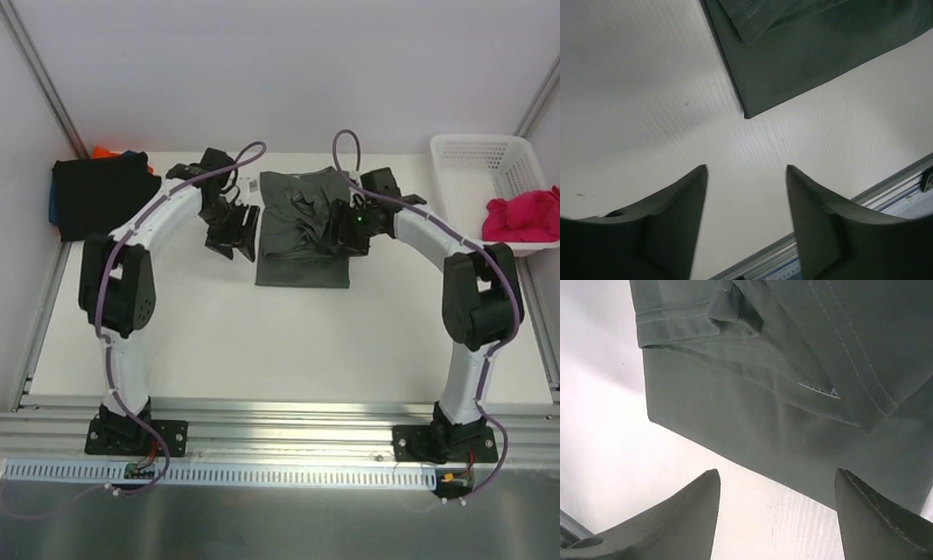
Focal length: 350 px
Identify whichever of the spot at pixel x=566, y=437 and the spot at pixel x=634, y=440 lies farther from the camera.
Looking at the spot at pixel x=566, y=437 and the spot at pixel x=634, y=440, the one further back is the spot at pixel x=566, y=437.
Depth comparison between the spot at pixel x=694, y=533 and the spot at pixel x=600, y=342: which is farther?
Of the two, the spot at pixel x=694, y=533 and the spot at pixel x=600, y=342, the farther is the spot at pixel x=600, y=342.
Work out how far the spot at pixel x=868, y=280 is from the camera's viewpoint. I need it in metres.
The distance between the camera and the spot at pixel x=868, y=280 comes out to 0.148 m.
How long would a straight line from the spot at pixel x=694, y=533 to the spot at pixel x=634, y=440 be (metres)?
A straight line from the spot at pixel x=694, y=533 to the spot at pixel x=634, y=440 would be 0.265 m long.
